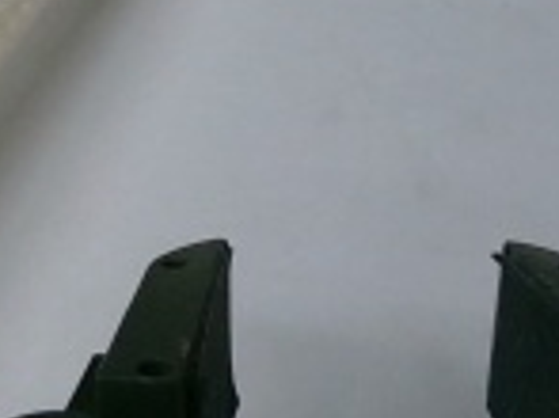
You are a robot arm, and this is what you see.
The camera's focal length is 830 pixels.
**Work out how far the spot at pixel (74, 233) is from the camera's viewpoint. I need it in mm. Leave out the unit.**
184

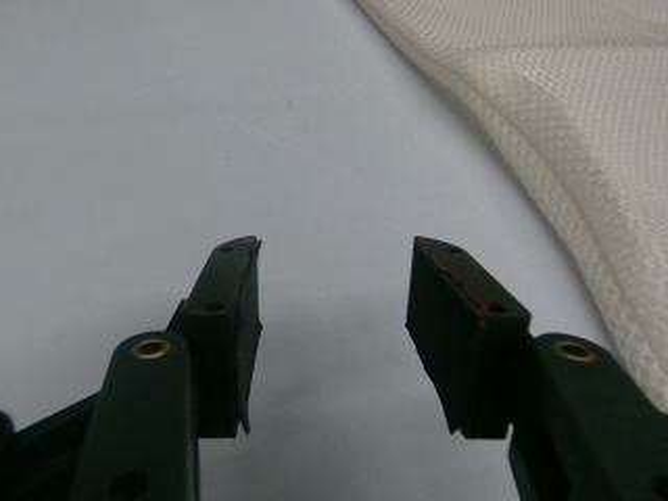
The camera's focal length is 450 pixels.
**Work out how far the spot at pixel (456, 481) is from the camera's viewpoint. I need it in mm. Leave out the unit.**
118

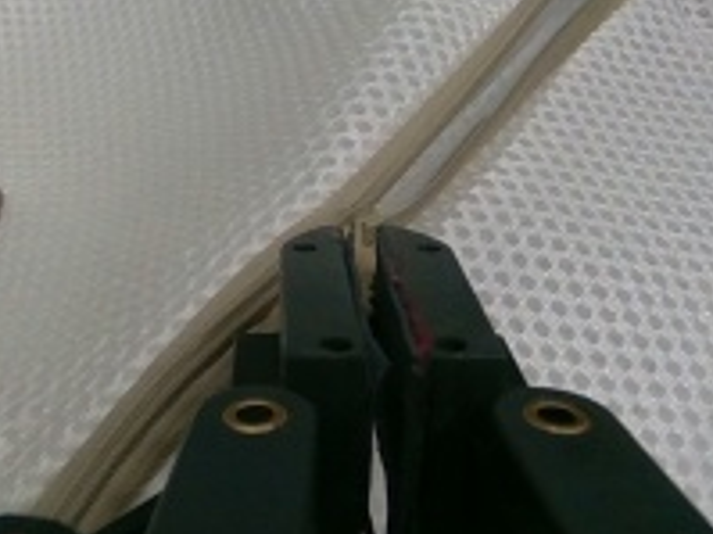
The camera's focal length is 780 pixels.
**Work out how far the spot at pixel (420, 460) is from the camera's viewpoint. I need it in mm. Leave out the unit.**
79

